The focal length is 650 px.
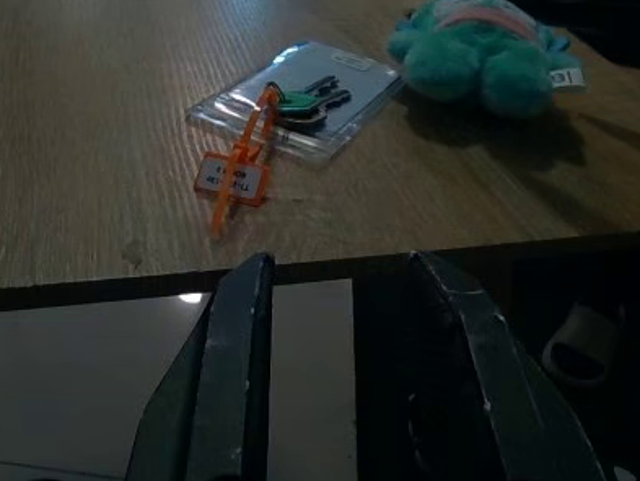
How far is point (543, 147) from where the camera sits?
11.75 inches

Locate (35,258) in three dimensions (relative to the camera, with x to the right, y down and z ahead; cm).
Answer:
(-8.8, 0.6, 19.8)

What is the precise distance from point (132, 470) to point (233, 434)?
12mm

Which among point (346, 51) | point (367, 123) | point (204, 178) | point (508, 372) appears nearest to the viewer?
point (508, 372)

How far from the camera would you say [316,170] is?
259 millimetres

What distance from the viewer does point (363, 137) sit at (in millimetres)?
283

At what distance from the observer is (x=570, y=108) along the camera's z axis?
1.094 feet

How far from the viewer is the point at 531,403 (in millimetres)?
75

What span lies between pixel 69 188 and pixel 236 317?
0.527 ft

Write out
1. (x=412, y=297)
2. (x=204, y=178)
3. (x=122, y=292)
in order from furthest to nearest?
(x=204, y=178), (x=122, y=292), (x=412, y=297)

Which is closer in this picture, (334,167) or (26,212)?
(26,212)

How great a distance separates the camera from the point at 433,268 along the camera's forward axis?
0.327 feet

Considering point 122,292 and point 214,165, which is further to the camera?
point 214,165

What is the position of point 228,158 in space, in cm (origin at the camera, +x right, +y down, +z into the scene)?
(-3.4, -3.0, 24.0)

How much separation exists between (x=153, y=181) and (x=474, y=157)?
0.454 ft

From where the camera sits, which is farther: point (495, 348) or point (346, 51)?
point (346, 51)

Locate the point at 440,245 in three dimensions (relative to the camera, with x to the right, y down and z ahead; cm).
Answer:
(4.3, 0.2, 23.6)

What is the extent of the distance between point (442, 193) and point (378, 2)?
210 millimetres

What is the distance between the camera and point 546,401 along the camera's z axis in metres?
0.076

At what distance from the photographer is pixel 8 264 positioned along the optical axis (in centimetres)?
19.4

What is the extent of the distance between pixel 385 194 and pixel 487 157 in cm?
6.1

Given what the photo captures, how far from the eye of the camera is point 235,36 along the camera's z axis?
1.121 feet

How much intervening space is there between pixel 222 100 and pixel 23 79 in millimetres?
88
